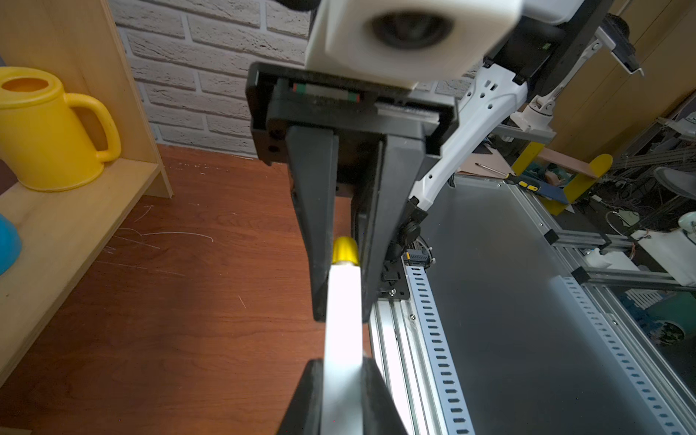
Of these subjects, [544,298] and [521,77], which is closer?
[521,77]

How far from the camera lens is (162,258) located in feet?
1.32

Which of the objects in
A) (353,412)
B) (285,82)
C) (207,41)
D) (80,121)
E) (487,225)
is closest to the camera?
(353,412)

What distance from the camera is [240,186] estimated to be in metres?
0.54

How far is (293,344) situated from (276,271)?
121 mm

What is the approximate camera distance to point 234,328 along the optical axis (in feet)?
1.17

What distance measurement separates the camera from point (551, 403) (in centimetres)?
38.6

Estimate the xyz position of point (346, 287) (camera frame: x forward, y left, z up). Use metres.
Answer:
(0.094, 0.001, -0.025)

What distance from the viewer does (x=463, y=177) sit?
76.3cm

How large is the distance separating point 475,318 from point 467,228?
0.23 metres

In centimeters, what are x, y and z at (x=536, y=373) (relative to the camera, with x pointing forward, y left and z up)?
(41.2, -31.3, -24.2)

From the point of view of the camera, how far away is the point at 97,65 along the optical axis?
1.033 ft

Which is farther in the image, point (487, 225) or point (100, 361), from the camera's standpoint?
point (487, 225)

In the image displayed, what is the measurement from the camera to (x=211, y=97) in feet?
1.92

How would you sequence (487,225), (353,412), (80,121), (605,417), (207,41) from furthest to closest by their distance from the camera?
(487,225)
(207,41)
(605,417)
(80,121)
(353,412)

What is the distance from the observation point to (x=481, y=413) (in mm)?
354

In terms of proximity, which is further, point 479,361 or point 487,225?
point 487,225

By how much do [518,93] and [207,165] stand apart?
23.18 inches

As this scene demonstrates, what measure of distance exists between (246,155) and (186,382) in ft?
1.73

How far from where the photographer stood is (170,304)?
0.36 m

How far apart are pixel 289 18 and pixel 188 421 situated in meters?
0.61

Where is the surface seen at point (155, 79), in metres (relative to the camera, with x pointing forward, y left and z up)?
(0.560, 0.433, 0.289)

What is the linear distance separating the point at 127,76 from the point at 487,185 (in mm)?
846
